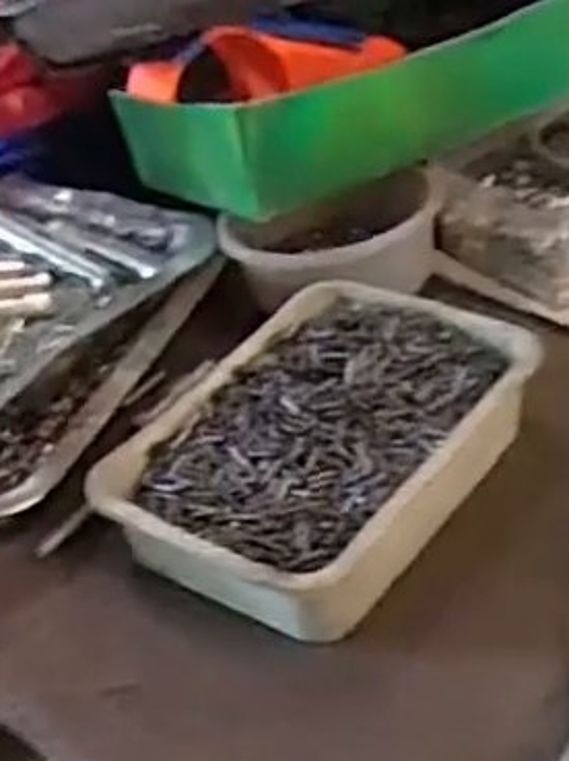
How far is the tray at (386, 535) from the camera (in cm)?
49.7
